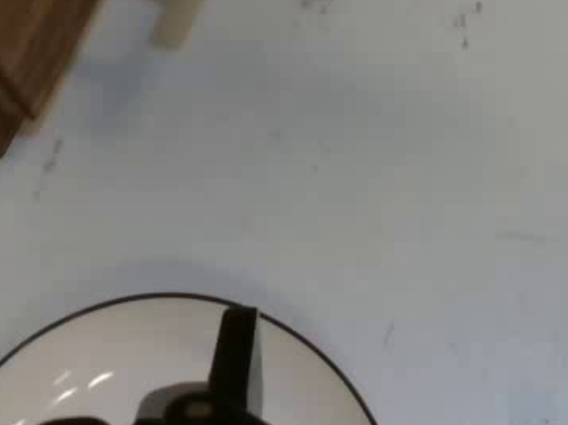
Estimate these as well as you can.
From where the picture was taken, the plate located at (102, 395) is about 16 in away.
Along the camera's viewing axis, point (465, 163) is 17 in out.
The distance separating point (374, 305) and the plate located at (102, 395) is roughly 5 in.
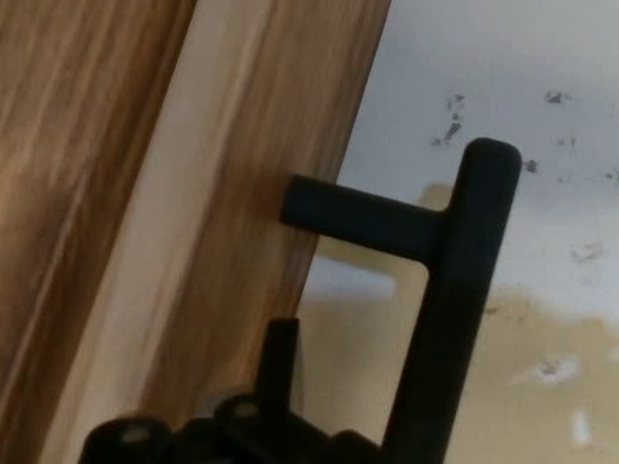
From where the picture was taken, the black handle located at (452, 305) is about 8 in away.
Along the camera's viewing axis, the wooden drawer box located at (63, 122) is 6 in out.
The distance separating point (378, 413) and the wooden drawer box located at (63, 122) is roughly 6 in.
